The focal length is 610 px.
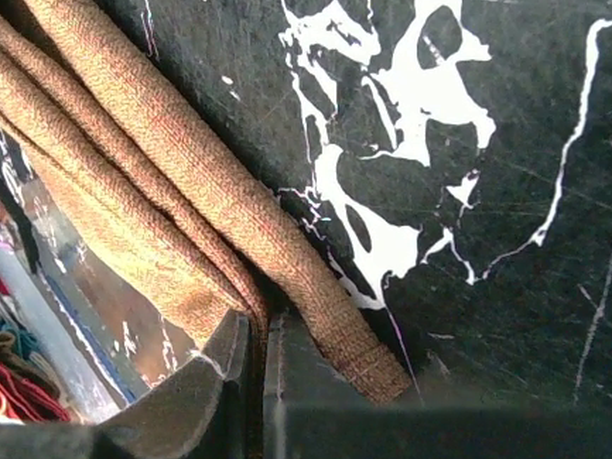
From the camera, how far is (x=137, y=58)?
14.8cm

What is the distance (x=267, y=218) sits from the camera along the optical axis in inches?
5.22

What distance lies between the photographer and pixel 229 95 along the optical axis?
133 millimetres

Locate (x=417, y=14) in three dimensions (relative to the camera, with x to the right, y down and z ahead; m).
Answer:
(0.015, -0.030, 0.086)

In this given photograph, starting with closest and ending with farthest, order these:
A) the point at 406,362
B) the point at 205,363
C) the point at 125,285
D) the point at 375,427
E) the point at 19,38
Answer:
the point at 375,427 < the point at 205,363 < the point at 406,362 < the point at 19,38 < the point at 125,285

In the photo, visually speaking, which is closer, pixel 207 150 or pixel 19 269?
pixel 207 150

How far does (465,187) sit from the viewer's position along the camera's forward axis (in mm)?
93

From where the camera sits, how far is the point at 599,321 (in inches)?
3.34

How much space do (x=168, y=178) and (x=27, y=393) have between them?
2.034ft

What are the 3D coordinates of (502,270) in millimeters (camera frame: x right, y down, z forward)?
(30, 6, 95)

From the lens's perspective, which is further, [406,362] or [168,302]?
[168,302]

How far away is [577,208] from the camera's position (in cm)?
8.0

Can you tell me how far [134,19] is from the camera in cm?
15.0

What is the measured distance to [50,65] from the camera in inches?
6.36

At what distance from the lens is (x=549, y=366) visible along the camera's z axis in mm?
96

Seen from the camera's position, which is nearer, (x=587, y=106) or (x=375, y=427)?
(x=375, y=427)

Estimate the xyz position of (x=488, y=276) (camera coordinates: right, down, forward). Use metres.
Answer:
(0.029, 0.007, 0.097)

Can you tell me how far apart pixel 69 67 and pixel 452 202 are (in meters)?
0.11

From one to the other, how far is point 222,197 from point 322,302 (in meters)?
0.03

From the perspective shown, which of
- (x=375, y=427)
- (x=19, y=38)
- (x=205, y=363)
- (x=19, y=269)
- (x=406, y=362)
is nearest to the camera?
(x=375, y=427)

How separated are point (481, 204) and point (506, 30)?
26 mm

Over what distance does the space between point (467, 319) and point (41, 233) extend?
337 mm

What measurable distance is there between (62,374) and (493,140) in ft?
2.28
